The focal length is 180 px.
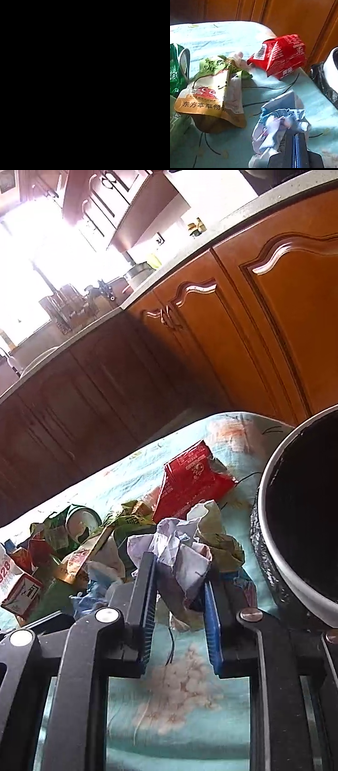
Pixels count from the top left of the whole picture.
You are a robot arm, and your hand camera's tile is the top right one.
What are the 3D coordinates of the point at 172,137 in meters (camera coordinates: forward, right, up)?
(0.145, -0.077, -0.046)

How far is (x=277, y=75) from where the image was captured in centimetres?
25.0

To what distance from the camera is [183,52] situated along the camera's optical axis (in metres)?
0.198

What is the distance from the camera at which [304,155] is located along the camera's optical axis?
0.289ft

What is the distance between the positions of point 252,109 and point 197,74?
0.260 feet

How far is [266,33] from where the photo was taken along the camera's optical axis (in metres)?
0.361

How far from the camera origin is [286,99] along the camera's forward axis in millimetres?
156

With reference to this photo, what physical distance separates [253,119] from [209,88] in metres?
0.061

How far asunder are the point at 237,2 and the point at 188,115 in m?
0.828

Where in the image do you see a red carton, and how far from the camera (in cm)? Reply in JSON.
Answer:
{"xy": [283, 58], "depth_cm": 23.9}

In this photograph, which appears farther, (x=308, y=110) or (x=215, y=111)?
(x=308, y=110)

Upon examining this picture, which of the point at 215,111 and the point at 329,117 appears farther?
the point at 329,117

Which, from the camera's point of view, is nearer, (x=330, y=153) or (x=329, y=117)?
(x=330, y=153)

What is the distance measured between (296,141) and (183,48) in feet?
0.565

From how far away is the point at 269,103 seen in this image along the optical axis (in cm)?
15.6

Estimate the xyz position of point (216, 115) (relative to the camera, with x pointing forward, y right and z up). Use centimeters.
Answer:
(15.7, -3.5, -2.8)

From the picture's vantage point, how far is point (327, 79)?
0.861ft

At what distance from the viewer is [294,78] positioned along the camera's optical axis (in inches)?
10.45

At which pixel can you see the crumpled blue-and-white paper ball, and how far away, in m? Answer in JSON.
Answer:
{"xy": [277, 126], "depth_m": 0.133}

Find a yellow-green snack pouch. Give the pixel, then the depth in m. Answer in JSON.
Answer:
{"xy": [212, 95], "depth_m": 0.179}
